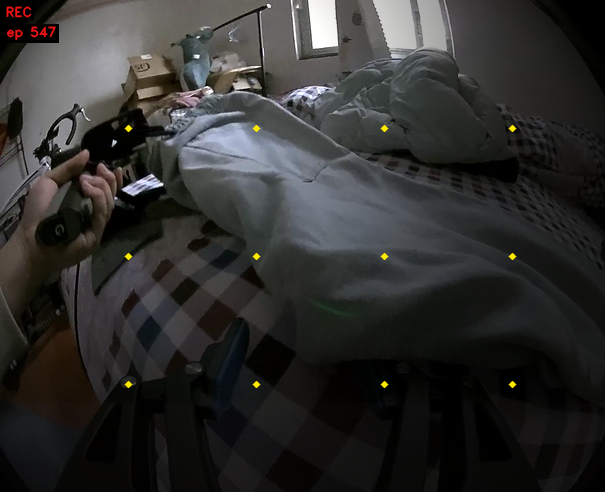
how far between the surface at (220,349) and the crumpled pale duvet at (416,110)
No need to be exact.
555 millimeters.
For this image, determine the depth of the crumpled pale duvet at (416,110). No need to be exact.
381 millimeters.
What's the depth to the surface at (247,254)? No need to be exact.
206 millimeters.
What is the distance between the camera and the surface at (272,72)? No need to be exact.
1173 millimeters.
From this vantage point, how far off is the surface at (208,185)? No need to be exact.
193 millimeters.
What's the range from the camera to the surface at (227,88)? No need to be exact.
1025 millimeters.
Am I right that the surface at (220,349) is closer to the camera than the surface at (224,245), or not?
Yep.
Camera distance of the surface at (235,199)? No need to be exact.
174 millimeters.
